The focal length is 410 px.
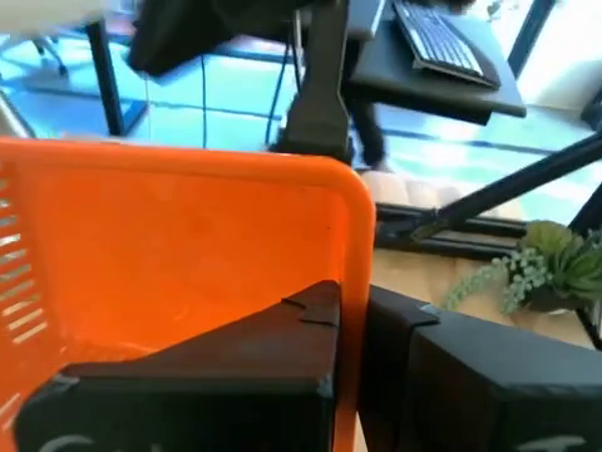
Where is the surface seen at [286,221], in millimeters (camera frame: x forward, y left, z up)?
(161, 6, 2)

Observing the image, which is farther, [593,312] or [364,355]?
[593,312]

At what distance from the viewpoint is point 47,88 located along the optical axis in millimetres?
2580

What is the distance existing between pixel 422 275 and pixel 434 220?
7.2 cm

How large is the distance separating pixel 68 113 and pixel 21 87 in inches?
14.46

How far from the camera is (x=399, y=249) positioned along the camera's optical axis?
534 mm

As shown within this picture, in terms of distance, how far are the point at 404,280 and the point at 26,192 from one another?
0.418 meters

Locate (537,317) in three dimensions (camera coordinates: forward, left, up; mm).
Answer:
(487, -288, -111)

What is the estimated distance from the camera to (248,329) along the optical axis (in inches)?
2.44

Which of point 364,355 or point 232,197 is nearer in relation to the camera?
point 364,355

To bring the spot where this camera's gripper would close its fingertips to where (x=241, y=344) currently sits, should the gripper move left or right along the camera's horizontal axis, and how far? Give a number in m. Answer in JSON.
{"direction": "left", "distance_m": 0.019}

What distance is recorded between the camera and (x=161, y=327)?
18.8 centimetres

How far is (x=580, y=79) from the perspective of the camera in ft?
9.780

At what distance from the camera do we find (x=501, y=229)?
1.862ft

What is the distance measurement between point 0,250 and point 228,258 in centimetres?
9.6

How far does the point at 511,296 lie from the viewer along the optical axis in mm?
491

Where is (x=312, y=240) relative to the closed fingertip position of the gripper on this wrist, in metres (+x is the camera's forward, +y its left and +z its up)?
(0.052, 0.006, 0.014)

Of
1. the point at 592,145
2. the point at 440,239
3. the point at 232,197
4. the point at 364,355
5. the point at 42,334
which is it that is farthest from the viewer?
the point at 440,239

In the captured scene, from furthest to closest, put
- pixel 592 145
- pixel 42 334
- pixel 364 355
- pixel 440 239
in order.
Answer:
1. pixel 440 239
2. pixel 592 145
3. pixel 42 334
4. pixel 364 355

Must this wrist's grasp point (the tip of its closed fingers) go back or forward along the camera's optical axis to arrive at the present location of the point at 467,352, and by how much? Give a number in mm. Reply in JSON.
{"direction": "back", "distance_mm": 57}

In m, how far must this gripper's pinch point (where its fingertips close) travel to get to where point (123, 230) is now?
0.109

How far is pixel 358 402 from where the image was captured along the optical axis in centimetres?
8.5

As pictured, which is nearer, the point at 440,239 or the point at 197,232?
the point at 197,232

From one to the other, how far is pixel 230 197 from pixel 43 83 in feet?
9.990

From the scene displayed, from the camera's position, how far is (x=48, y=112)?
98.42 inches

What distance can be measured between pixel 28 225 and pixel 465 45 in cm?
99.8

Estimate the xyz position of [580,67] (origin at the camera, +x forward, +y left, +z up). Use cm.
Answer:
(292.0, -203.4, 115.6)
